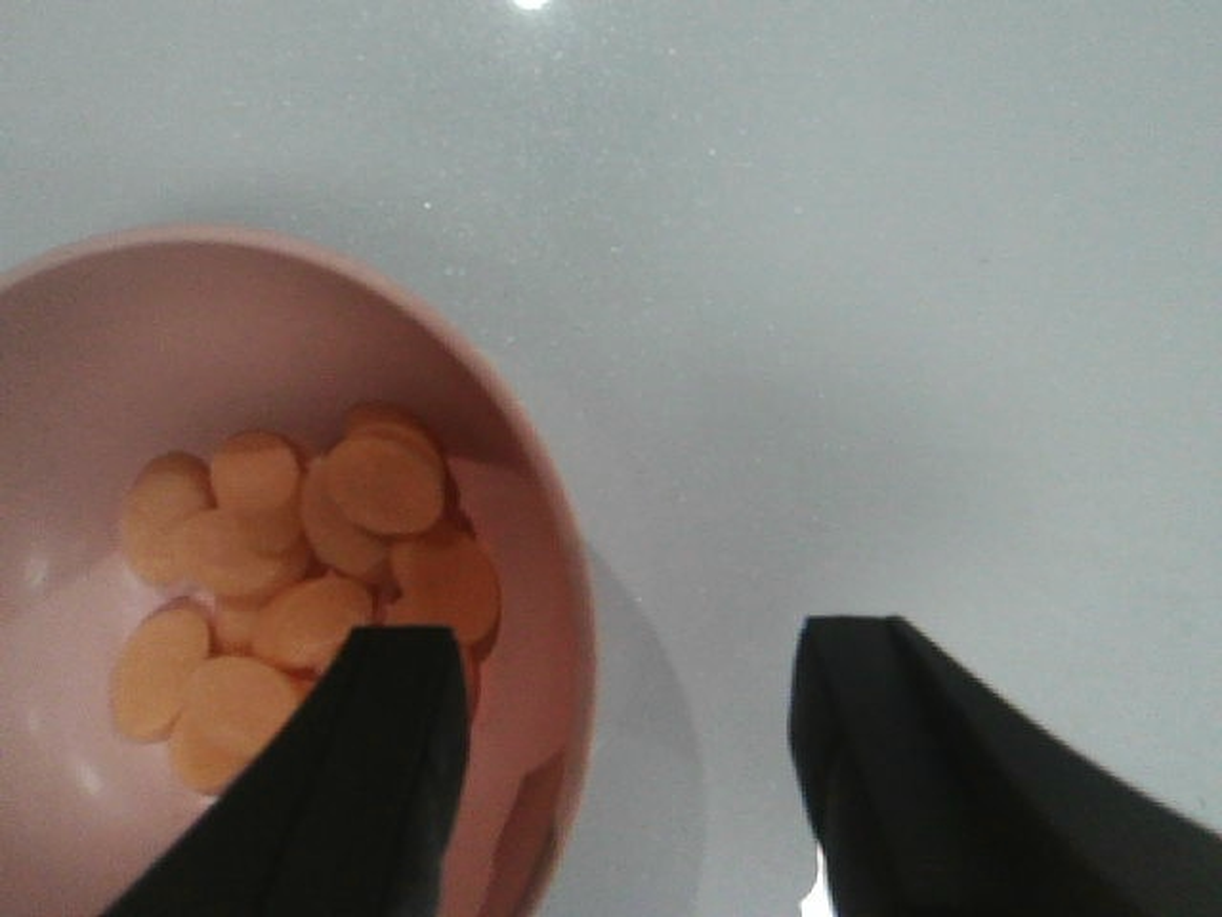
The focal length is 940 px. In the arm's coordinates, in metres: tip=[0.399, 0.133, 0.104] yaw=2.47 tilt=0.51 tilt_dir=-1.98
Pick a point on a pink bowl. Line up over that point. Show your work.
Pink bowl: at (149, 342)
Going straight down, the gripper lands at: (686, 637)
Gap right in the picture ≈ -0.092 m
Gap up in the picture ≈ 0.057 m
Picture right, in the arm's axes = (cos(yaw), sin(yaw)) = (cos(2.47), sin(2.47)) = (-0.783, 0.622)
Picture up, in the arm's axes = (-sin(yaw), cos(yaw)) = (-0.622, -0.783)
Move = gap right * picture right + gap up * picture up = -0.092 * (-0.783, 0.622) + 0.057 * (-0.622, -0.783) = (0.037, -0.102) m
New position = tip + move = (0.399, 0.133) + (0.037, -0.102) = (0.436, 0.031) m
Length of the move = sqrt(0.037^2 + (-0.102)^2) = 0.109 m
Lined up before the move (within 0.02 m)? 0.109 >= 0.02, so no
